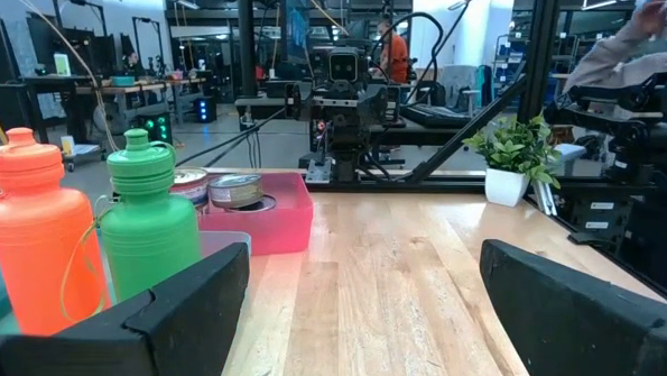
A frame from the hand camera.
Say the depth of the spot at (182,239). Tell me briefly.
In this image, the depth of the spot at (182,239) is roughly 28.7 cm.
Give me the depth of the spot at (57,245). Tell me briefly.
The range from the camera to the spot at (57,245) is 29.5 cm.
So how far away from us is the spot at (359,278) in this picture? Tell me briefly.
The spot at (359,278) sits 44.5 cm from the camera.
